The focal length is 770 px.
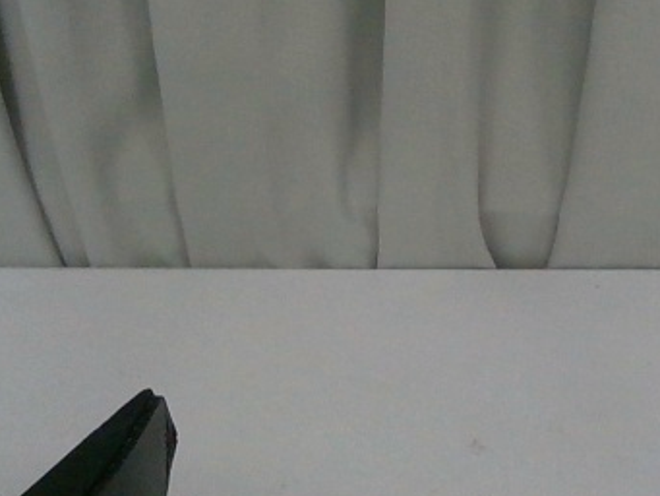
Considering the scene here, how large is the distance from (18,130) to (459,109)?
0.931 feet

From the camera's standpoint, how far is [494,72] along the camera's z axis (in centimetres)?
45.0

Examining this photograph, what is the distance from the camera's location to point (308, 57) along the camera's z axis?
45.0cm

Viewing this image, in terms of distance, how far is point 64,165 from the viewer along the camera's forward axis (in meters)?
0.504

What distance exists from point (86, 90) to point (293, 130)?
0.423ft

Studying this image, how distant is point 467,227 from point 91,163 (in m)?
0.252

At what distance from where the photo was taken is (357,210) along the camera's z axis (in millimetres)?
523

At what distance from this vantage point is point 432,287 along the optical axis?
1.829 feet

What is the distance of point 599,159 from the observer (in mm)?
468

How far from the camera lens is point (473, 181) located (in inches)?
19.24

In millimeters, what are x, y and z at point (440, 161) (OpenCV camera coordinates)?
(70, -54, 480)

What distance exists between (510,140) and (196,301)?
24.6cm

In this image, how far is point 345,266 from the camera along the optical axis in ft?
1.824

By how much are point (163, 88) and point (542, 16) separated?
0.225 meters

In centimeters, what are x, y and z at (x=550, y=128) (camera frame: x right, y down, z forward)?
(13.9, -7.5, 47.5)

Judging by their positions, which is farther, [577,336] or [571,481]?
[577,336]

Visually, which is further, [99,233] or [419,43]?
[99,233]

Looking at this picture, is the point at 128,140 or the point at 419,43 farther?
the point at 128,140

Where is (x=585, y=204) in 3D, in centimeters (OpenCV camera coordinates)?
(16.8, -2.9, 49.5)

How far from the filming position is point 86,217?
1.759 ft

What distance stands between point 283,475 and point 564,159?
260 mm
